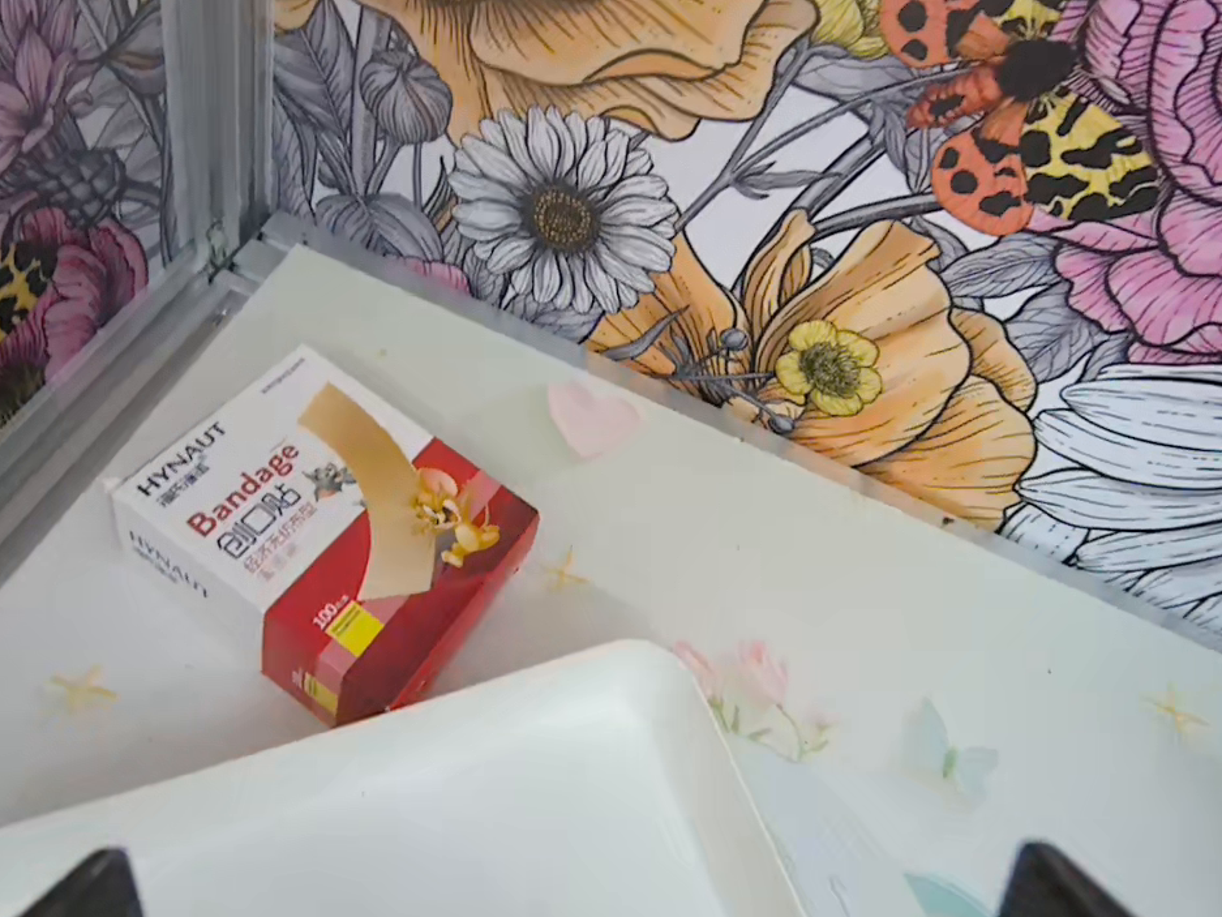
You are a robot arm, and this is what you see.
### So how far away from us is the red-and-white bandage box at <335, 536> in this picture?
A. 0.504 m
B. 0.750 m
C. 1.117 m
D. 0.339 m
D

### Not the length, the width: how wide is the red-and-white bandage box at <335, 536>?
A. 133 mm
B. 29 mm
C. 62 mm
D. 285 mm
A

